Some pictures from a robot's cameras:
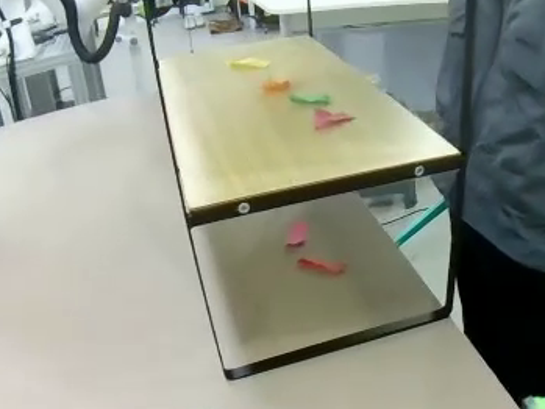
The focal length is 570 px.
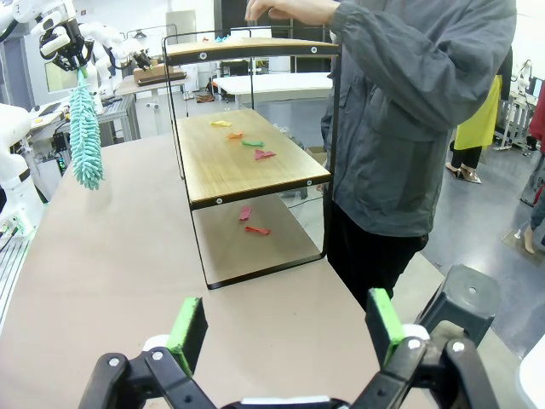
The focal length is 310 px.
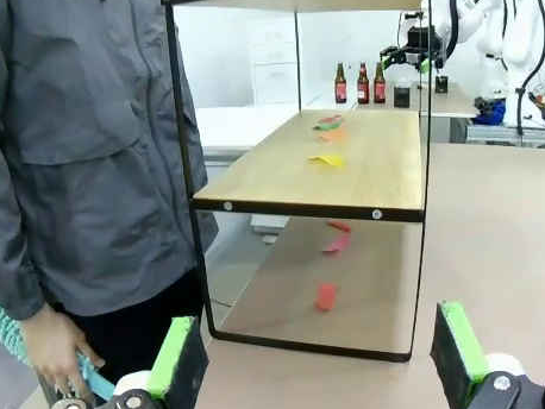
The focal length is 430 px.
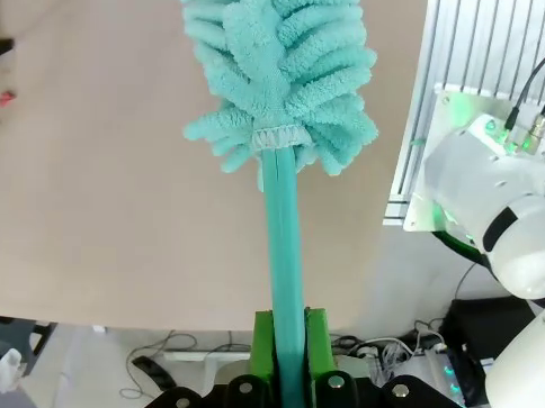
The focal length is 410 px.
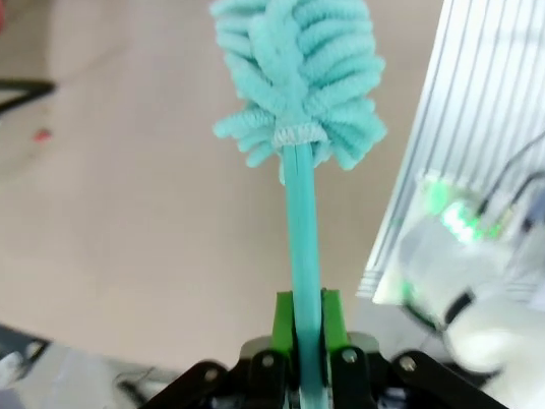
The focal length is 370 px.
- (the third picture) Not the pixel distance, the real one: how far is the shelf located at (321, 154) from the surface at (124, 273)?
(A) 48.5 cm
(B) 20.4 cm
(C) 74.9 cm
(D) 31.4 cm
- D
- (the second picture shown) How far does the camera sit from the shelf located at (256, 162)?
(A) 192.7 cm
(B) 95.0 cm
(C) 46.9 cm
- C
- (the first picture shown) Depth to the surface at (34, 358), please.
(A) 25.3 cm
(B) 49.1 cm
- B
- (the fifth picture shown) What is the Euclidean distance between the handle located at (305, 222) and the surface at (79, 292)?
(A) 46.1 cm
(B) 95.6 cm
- A
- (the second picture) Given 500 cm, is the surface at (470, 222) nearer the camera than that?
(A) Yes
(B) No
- A
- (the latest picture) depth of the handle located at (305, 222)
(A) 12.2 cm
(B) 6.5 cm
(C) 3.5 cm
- A
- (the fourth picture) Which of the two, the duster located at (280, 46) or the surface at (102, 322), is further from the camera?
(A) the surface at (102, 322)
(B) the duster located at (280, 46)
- A
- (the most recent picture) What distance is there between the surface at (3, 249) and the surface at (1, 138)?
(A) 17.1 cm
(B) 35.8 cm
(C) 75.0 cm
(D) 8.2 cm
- A
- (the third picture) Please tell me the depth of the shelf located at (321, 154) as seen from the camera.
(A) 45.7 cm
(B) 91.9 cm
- A
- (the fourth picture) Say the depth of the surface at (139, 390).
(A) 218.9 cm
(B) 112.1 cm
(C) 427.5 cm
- A
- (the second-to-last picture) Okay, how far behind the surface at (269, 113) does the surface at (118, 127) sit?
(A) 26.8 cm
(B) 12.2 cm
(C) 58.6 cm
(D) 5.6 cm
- A
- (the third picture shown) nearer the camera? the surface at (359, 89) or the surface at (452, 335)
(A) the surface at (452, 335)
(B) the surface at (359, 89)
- A
